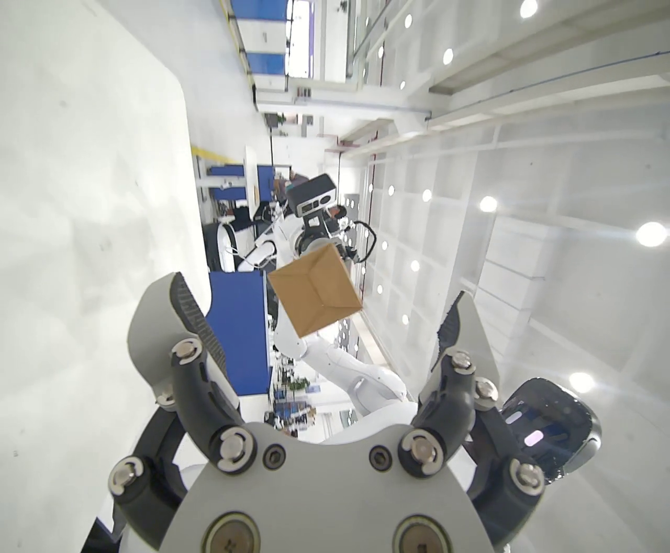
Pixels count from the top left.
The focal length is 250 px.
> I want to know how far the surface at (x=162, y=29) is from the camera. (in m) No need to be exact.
1.8
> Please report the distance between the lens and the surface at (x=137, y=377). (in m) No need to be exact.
0.4
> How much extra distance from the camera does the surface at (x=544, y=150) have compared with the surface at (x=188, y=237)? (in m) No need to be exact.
3.4
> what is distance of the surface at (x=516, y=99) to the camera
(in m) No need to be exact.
3.7
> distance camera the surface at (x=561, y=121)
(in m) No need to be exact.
3.7
